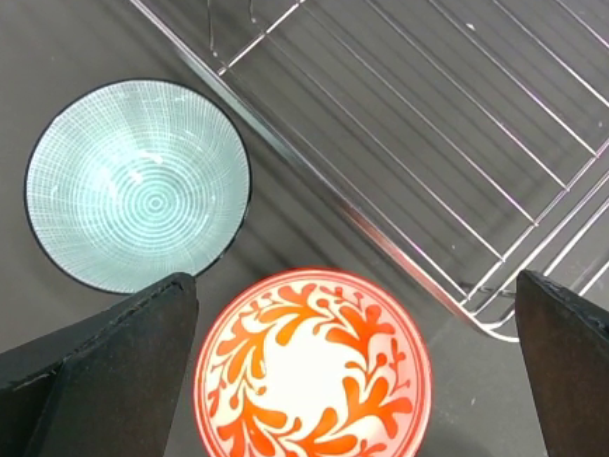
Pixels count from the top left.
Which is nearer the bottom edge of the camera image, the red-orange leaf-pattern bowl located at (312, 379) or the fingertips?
the red-orange leaf-pattern bowl located at (312, 379)
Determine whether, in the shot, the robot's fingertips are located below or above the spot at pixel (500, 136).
below
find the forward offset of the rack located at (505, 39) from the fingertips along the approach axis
around 0.244m
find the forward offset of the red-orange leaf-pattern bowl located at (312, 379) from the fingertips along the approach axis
around 0.046m
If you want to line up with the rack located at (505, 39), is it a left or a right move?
right
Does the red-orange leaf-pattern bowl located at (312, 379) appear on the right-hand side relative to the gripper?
no
